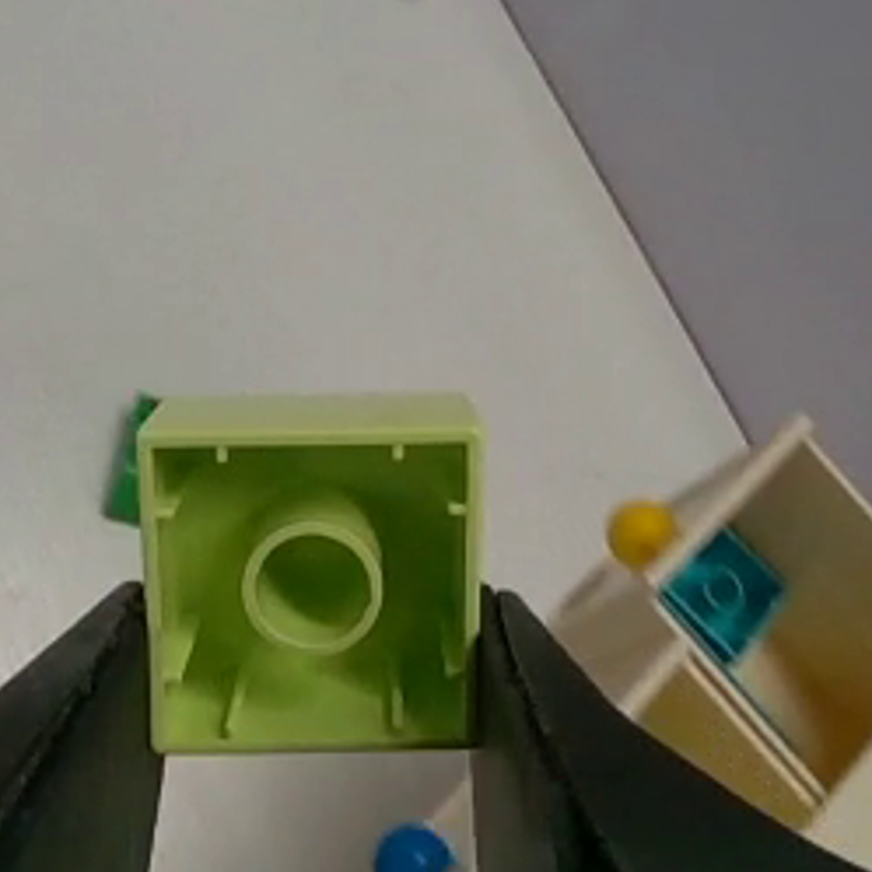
**Does the green lego located at (313, 523) measure less than 7.5 centimeters from side to side?**
Yes

**At what distance from the camera does the green lego located at (313, 523) appear? I need it in centimetres.**
13.4 centimeters

